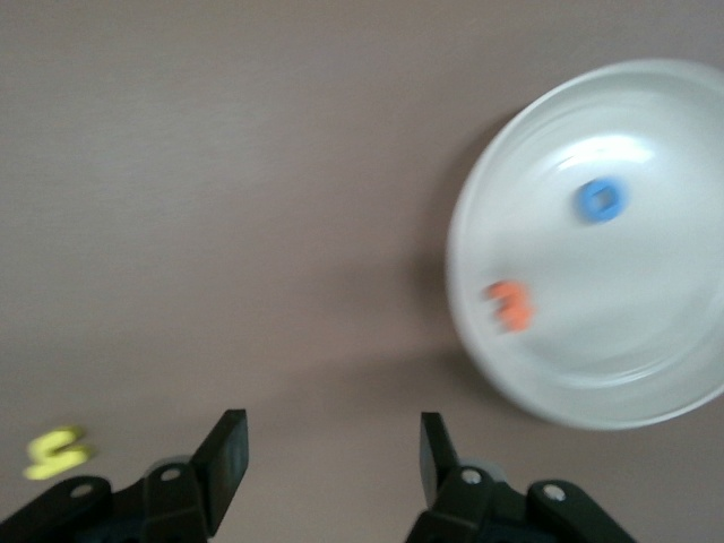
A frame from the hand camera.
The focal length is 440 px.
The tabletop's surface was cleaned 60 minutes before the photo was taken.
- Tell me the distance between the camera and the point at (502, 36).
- about 24.1 cm
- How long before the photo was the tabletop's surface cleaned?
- 60 minutes
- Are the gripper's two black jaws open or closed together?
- The gripper's jaws are open, with a gap between them.
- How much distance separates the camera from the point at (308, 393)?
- about 26.9 cm
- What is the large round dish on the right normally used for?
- Serving or holding food
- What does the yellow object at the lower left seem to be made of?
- Plastic or foam
